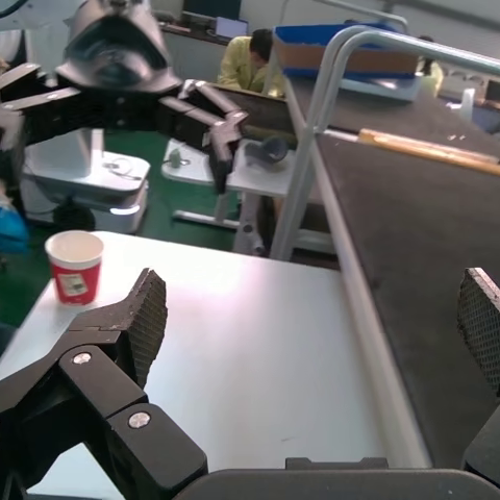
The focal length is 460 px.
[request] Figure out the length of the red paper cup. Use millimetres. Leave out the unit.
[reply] 116
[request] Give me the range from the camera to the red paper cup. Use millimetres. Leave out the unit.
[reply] 707
